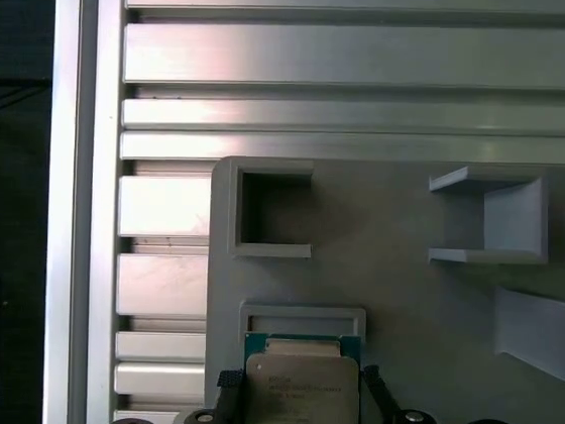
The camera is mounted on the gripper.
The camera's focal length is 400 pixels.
what is distance of the surface at (37, 42) to the camera
Tell me briefly.
About 109.6 cm.

what is distance of the surface at (432, 100) to the camera
Tell me briefly.
About 20.9 cm.

what is distance of the surface at (481, 416) to the camera
Tell me briefly.
About 19.2 cm.

